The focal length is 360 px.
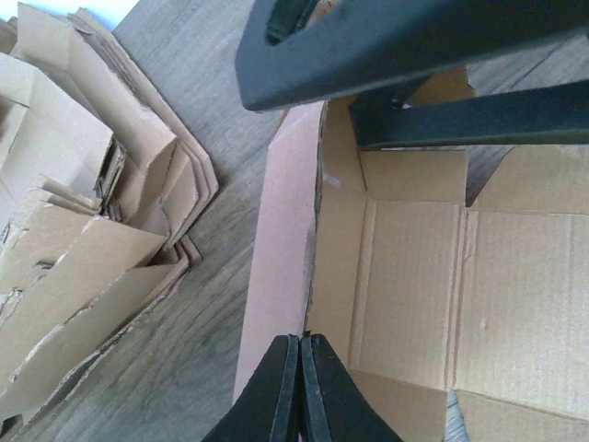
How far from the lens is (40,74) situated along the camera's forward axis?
0.39 metres

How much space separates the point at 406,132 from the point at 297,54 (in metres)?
0.05

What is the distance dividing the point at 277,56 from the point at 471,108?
0.172 feet

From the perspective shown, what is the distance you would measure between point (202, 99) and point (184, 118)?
25mm

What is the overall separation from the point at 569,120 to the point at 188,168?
266 mm

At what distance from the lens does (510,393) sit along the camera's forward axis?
0.20m

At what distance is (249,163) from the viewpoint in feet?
0.97

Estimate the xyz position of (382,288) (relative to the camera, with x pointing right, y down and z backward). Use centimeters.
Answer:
(5.4, 4.1, -23.2)

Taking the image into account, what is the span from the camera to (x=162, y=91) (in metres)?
0.37

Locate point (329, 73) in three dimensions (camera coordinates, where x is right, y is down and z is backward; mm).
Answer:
(5, -24, -58)

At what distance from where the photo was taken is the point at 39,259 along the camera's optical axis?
280 mm

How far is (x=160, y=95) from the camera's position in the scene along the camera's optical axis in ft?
1.22

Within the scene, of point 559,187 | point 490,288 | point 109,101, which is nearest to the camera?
point 559,187

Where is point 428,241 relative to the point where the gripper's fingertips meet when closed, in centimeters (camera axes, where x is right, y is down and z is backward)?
(8.4, -2.3, -13.9)

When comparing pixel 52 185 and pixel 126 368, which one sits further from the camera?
pixel 126 368

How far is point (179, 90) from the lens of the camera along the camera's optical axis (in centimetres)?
36.0

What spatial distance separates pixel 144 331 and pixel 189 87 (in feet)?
0.76

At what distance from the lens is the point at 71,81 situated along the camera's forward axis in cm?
42.0

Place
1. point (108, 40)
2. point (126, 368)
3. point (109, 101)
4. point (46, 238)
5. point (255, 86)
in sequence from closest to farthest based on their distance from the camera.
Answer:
point (255, 86) → point (46, 238) → point (126, 368) → point (109, 101) → point (108, 40)

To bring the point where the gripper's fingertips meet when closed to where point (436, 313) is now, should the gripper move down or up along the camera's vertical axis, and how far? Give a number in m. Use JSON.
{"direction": "down", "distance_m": 0.022}

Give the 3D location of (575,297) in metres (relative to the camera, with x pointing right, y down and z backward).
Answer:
(0.156, 0.041, -0.201)

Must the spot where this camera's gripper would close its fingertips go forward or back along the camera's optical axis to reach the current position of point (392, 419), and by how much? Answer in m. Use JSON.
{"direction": "forward", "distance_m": 0.126}

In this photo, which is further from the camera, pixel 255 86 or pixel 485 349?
pixel 485 349

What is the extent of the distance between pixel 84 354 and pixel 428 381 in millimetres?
257

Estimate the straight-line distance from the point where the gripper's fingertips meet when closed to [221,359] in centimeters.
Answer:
19.1

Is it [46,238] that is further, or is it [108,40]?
[108,40]

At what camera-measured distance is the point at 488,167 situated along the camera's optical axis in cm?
21.6
